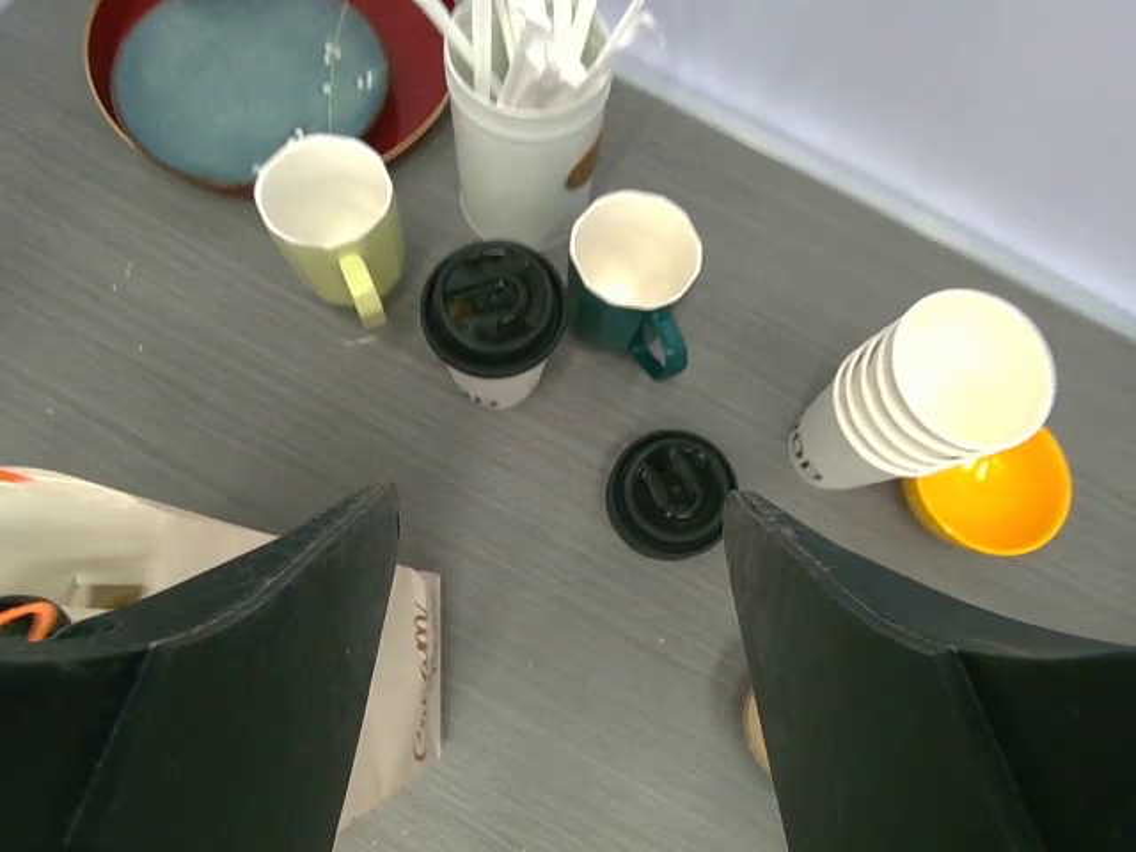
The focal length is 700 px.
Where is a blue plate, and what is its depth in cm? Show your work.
Pixel: (219, 78)
Opposite edges: (112, 93), (386, 93)
Size in the image = 386 − 112 = 274 px
Physical size ≈ 20.8 cm
Depth = focal length × physical size / size in the image = 700 × 20.8 / 274 = 53.1 cm
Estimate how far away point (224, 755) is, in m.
0.075
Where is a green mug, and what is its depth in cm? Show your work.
Pixel: (636, 247)
Opposite edges: (621, 350), (644, 192)
Size in the image = √((644 − 621)² + (350 − 192)²) = 160 px
Physical size ≈ 10.8 cm
Depth = focal length × physical size / size in the image = 700 × 10.8 / 160 = 47.3 cm
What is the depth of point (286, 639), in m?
0.091
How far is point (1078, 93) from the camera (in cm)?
47.9
